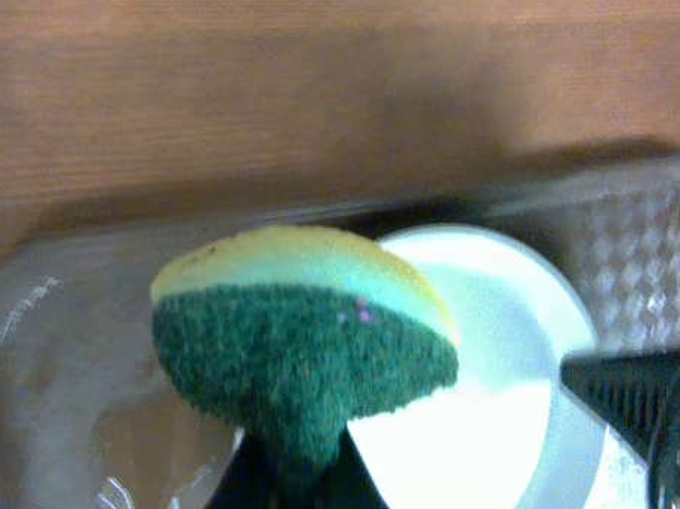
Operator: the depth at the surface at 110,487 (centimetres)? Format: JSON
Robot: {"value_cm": 19.3}
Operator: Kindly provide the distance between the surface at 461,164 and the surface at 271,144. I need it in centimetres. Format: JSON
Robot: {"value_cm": 9.7}
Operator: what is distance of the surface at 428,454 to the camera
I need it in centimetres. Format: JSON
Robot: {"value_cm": 24.2}
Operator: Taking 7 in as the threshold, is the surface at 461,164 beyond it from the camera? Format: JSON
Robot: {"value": true}
